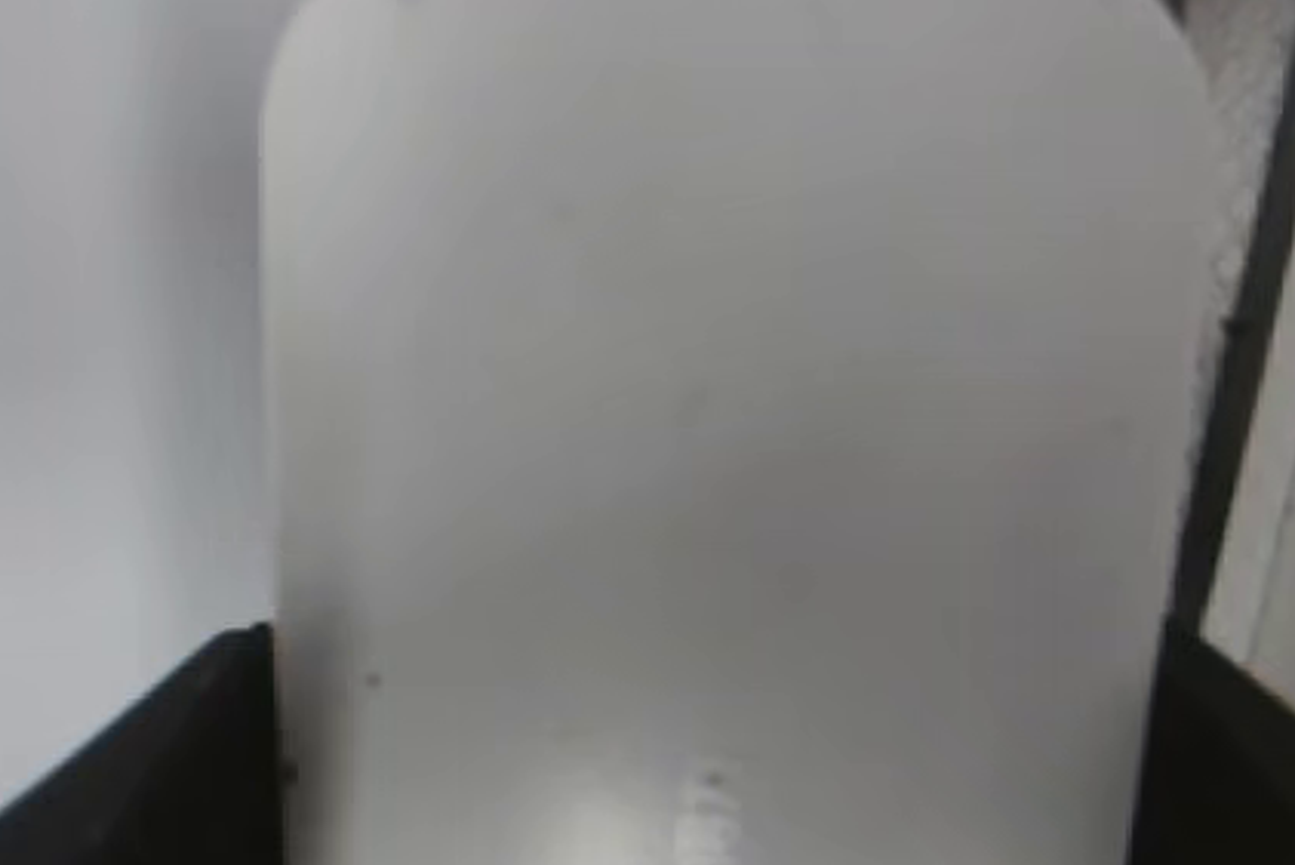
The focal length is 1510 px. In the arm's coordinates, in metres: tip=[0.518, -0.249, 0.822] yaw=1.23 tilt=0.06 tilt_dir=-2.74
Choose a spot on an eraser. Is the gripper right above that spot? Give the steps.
Eraser: pixel (724, 401)
Spot straight below the gripper: (684, 719)
Error right in the image ≈ 0.002 m
Error up in the image ≈ 0.033 m
Image right, in the arm's axes = (cos(yaw), sin(yaw)) = (cos(1.23), sin(1.23)) = (0.334, 0.942)
Image up, in the arm's axes = (-sin(yaw), cos(yaw)) = (-0.942, 0.334)
Move = error right × image right + error up × image up = 0.002 × (0.334, 0.942) + 0.033 × (-0.942, 0.334) = (-0.030, 0.013) m
New position = tip + move = (0.518, -0.249) + (-0.030, 0.013) = (0.488, -0.236) m
Distance to move = √((-0.030)² + 0.013²) = 0.033 m
Lined up (within 0.02 m)? 0.033 ≥ 0.02, so no
